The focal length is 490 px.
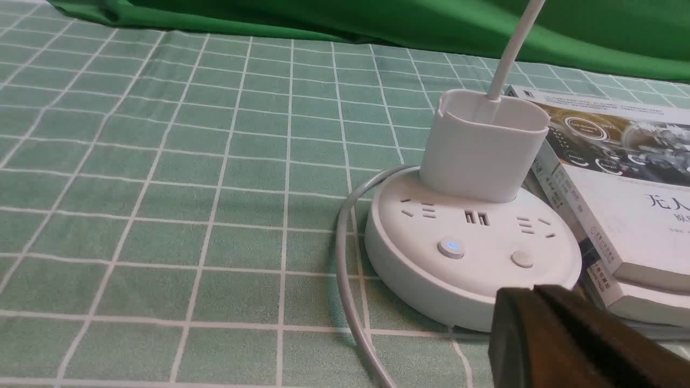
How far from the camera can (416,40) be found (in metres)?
0.634

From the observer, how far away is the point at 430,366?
26.7cm

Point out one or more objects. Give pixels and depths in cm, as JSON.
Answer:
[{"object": "plain button", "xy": [521, 259], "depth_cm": 28.9}, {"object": "lit button", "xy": [452, 247], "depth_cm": 28.8}]

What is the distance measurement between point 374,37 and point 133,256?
1.453ft

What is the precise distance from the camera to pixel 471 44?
637 millimetres

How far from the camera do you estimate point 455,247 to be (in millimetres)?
289

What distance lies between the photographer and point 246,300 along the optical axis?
0.934ft

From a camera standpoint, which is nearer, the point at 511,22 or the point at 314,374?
the point at 314,374

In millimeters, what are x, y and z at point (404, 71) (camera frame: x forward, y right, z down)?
(588, 69, -156)

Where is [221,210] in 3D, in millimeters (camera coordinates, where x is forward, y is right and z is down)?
(345, -89, 7)

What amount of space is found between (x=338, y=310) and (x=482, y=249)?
94mm

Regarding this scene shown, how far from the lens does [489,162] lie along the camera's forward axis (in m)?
0.314

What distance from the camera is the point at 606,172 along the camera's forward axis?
1.247ft

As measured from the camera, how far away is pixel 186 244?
1.034ft

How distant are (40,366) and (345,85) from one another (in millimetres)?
392

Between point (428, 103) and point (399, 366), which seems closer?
point (399, 366)

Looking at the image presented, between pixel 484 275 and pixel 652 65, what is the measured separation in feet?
1.859

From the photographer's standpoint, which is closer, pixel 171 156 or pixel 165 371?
pixel 165 371
